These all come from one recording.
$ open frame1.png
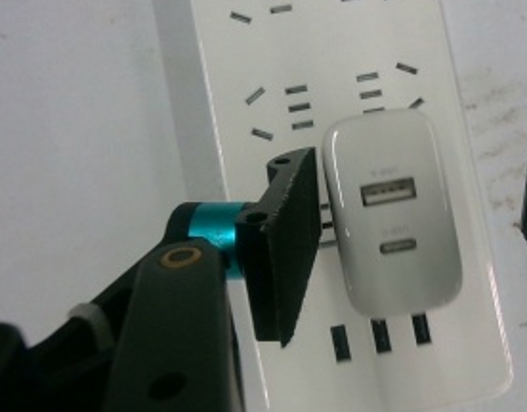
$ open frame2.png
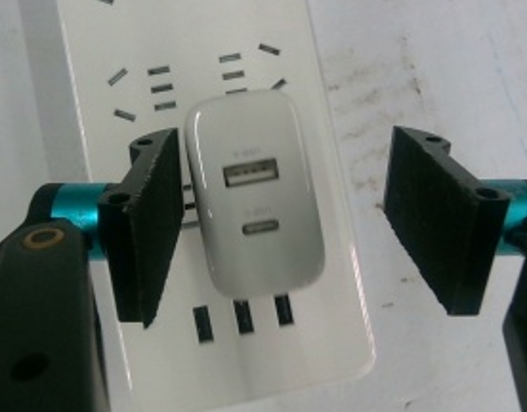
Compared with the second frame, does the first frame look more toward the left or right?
Left
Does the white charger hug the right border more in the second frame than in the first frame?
No
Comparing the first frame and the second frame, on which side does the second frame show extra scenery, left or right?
Right
